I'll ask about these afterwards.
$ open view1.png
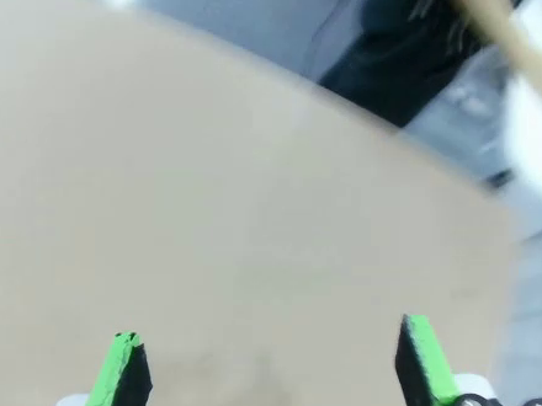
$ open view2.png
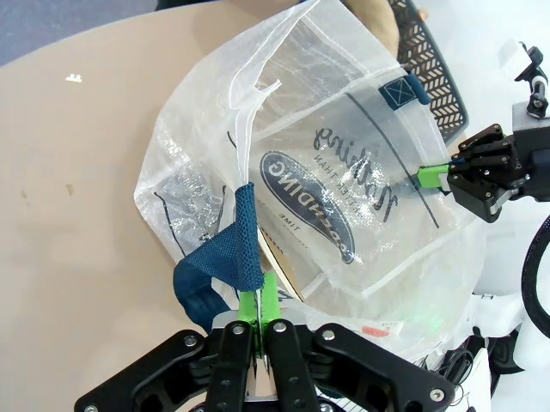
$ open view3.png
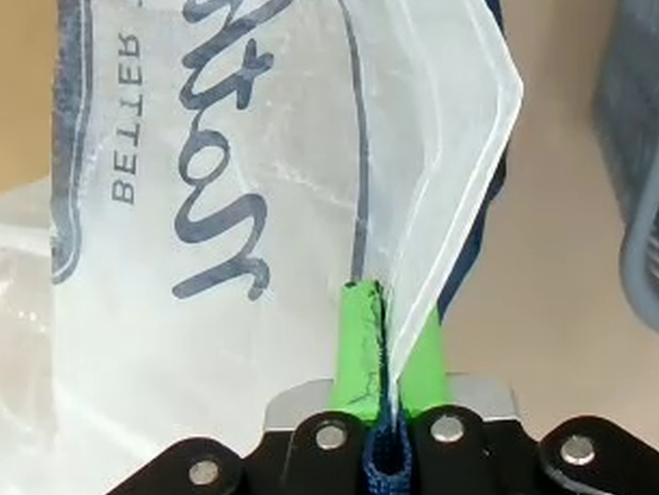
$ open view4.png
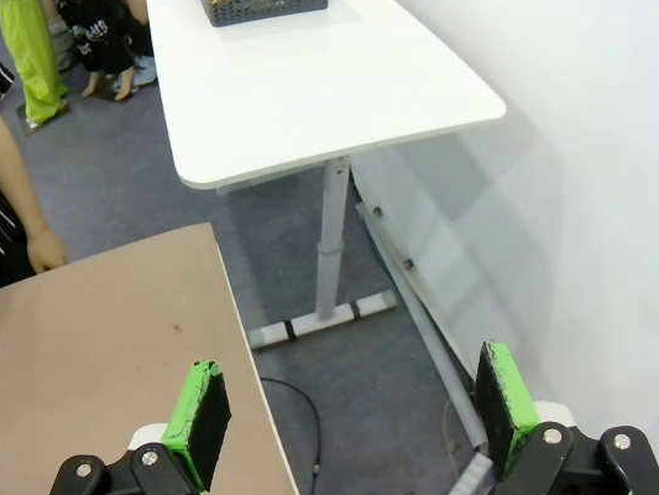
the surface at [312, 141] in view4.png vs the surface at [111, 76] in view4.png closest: the surface at [312, 141] in view4.png
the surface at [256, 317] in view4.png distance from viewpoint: 59.5 inches
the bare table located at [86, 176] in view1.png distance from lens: 17.3 inches
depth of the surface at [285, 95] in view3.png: 5.2 inches
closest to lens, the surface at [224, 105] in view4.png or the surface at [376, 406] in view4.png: the surface at [224, 105] in view4.png
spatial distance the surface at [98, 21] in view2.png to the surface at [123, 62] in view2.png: 49.8 inches
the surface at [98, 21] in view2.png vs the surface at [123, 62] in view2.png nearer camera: the surface at [123, 62] in view2.png
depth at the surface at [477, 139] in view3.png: 4.8 inches
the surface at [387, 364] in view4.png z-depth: 56.0 inches
